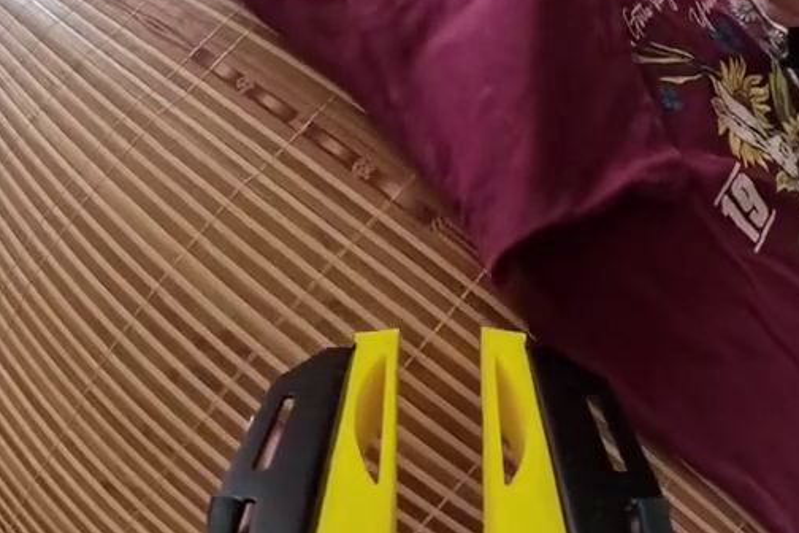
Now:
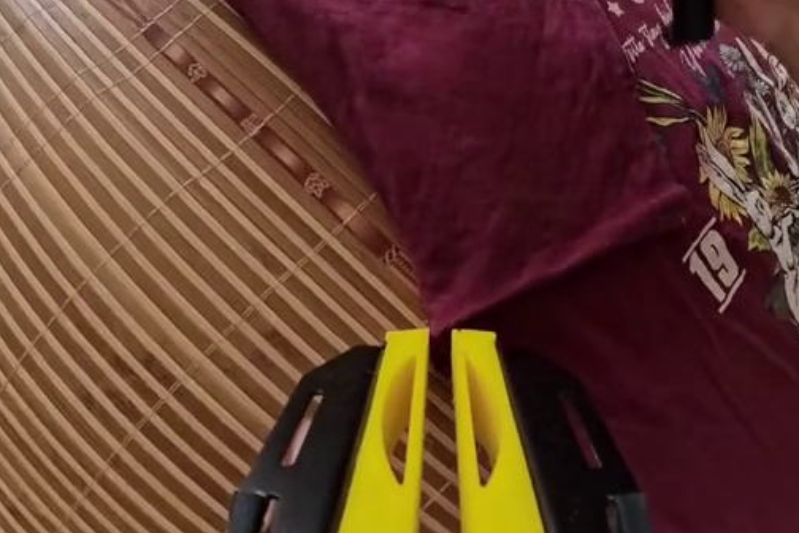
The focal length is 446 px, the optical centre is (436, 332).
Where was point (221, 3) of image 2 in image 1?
[259, 25]
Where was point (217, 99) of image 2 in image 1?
[266, 105]
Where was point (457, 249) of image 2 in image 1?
[495, 212]
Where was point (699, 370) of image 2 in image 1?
[741, 309]
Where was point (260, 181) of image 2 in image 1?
[313, 171]
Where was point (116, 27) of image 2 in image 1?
[166, 55]
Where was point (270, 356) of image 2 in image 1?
[333, 322]
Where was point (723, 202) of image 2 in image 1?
[745, 149]
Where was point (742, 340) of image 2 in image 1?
[780, 278]
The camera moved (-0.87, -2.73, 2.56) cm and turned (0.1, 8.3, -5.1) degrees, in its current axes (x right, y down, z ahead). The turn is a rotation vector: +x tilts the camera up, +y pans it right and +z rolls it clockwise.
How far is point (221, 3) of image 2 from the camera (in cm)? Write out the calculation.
In image 1: (259, 25)
Lens distortion: too large to triangulate
Estimated depth ≈ 24.4 cm
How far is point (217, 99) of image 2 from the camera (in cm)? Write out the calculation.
In image 1: (266, 105)
Lens distortion: too large to triangulate
Estimated depth ≈ 24.5 cm
